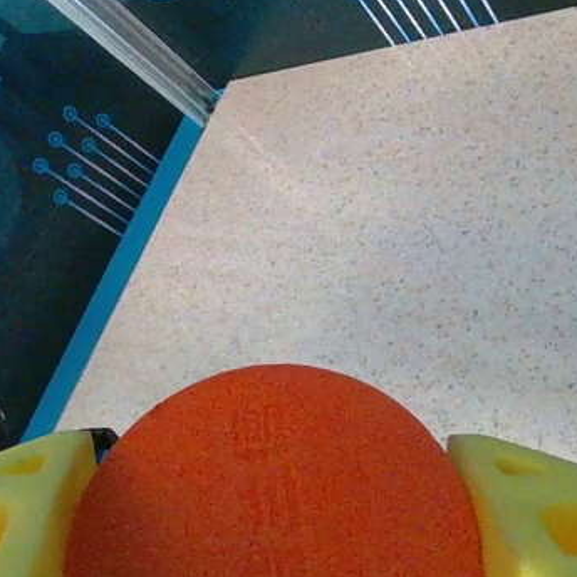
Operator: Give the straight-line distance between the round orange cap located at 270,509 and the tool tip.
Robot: Something like 0.026 metres.
